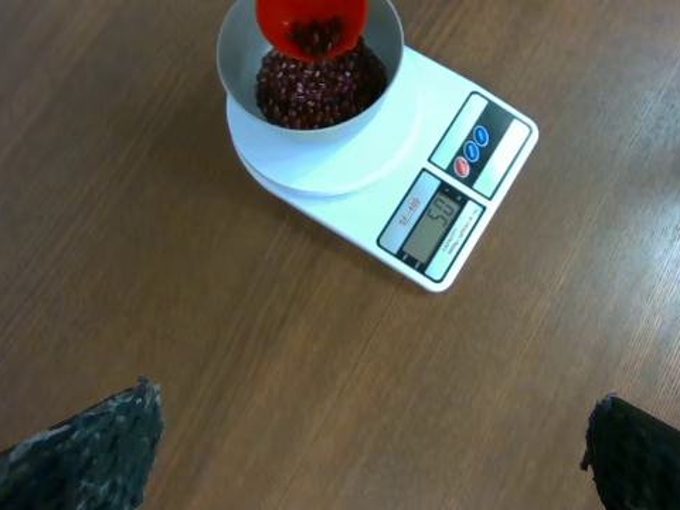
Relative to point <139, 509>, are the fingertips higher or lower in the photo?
higher
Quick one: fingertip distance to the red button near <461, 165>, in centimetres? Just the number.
27
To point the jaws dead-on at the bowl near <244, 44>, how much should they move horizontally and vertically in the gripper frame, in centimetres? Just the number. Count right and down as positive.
-9, -6
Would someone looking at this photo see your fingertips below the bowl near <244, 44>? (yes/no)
yes
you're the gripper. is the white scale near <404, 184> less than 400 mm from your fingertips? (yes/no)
yes
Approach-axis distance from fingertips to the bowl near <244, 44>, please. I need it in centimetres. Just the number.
28
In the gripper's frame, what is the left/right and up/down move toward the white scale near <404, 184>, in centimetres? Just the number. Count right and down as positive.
2, 3
